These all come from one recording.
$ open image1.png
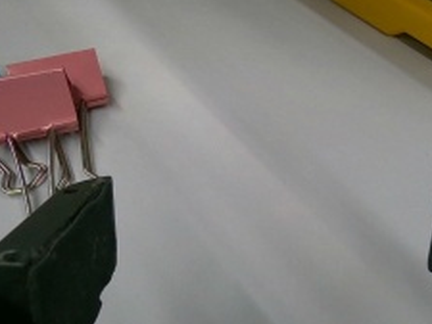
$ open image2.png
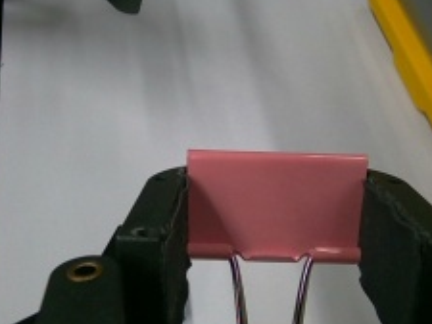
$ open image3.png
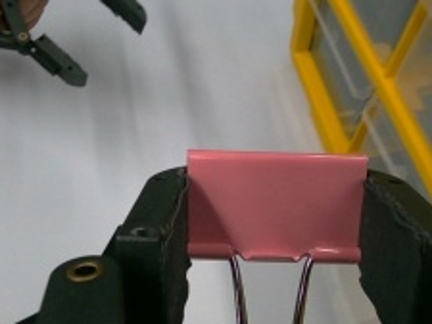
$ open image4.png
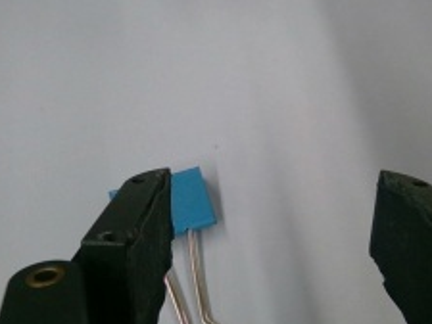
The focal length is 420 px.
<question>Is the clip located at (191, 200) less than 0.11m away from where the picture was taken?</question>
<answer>no</answer>
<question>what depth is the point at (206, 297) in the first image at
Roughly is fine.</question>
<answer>0.15m</answer>
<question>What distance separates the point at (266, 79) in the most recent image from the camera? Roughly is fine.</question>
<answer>0.22m</answer>
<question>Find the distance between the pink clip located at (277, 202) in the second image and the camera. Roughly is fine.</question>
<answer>0.09m</answer>
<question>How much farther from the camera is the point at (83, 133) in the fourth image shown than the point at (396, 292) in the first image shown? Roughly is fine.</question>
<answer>0.07m</answer>
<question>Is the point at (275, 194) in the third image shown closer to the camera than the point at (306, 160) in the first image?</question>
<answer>yes</answer>
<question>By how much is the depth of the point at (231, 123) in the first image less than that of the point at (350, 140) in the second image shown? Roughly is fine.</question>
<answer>0.10m</answer>
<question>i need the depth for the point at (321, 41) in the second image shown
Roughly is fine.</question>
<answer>0.36m</answer>
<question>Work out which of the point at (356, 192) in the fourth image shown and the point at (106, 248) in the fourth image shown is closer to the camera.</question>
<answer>the point at (106, 248) in the fourth image shown</answer>
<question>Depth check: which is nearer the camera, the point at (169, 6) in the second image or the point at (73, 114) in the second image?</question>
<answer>the point at (73, 114) in the second image</answer>
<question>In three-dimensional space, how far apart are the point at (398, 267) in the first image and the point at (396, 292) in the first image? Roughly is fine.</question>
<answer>0.01m</answer>
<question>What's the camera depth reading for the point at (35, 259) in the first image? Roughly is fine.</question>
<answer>0.07m</answer>
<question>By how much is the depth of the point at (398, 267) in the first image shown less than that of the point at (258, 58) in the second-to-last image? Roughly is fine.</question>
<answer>0.29m</answer>
